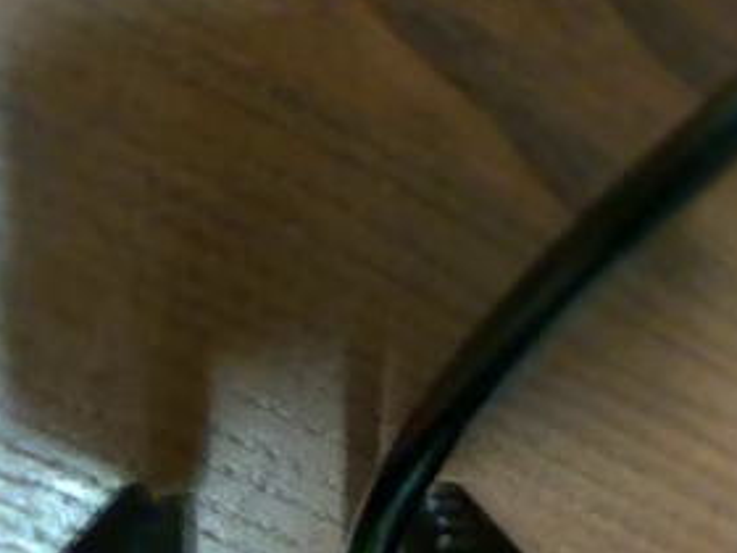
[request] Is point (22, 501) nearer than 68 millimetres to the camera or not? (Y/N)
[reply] N
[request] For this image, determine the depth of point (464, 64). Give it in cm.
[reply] 9.3
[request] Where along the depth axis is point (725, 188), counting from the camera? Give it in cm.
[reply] 10.4
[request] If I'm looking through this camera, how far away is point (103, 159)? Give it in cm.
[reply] 8.8
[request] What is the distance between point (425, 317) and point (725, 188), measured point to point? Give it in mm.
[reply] 38
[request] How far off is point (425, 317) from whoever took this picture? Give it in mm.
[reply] 101
